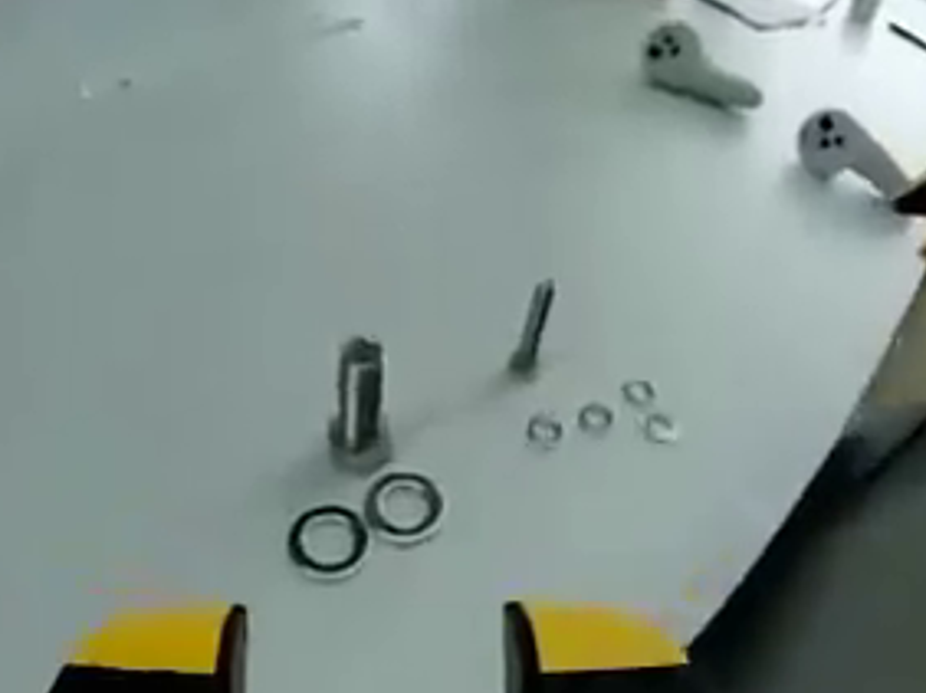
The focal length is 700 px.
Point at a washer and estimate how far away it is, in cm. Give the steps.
Position in the image: (408, 530)
Opposite edges: (368, 489), (438, 524)
Size in the image = √((438 - 368)² + (524 - 489)²) = 78 px
True size ≈ 3.6 cm
Distance = focal length × true size / size in the image = 700 × 3.6 / 78 = 32.3 cm
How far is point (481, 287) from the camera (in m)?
0.409
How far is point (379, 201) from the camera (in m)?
0.467
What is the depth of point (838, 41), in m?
0.831
